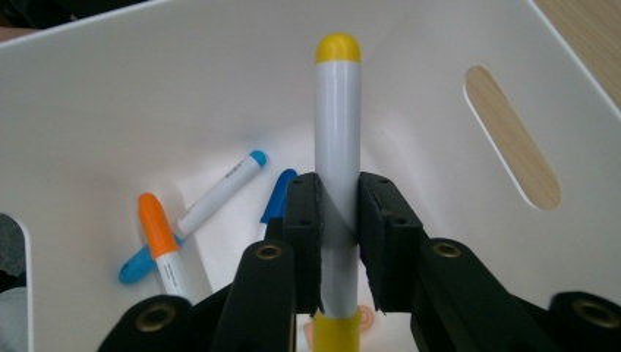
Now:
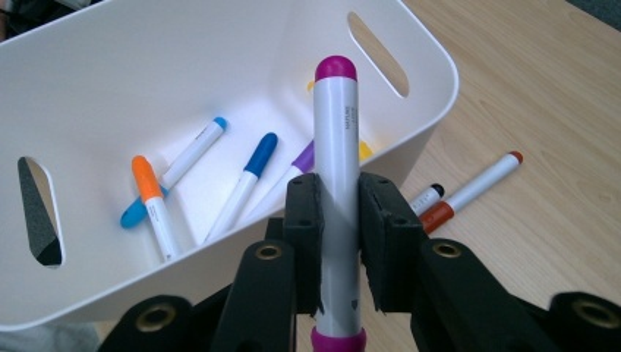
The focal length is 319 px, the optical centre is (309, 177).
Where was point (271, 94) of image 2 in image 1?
hidden
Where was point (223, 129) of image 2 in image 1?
[260, 166]
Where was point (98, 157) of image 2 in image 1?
[101, 189]
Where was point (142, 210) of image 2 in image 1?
[149, 262]
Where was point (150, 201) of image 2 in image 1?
[160, 261]
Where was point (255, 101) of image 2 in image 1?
[306, 135]
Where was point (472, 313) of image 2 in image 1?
on the gripper
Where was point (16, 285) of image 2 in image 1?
out of view
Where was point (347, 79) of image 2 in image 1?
moved
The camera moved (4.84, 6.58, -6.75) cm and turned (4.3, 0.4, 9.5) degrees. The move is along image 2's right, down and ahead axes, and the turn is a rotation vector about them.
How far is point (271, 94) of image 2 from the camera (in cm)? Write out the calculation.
In image 1: hidden, so can't triangulate
Depth by eye ≈ 33.7 cm
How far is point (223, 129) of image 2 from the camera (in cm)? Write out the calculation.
In image 1: (260, 166)
Lens distortion: small
Without the rotation = (260, 166) rotated by (-4.3, -0.4, -9.5) degrees = (259, 198)
Parallax in y = 198 − 129 = 69 px
Pixels from centre = 198 − 177 = 21 px
Depth = (focal length × move down − pixels from centre × move ahead) ÷ parallax = (319 × 6.58 − 21 × (-6.75)) ÷ 69 = (2099.02 − (-141.75)) ÷ 69 = 2240.77 ÷ 69 = 32.5 cm
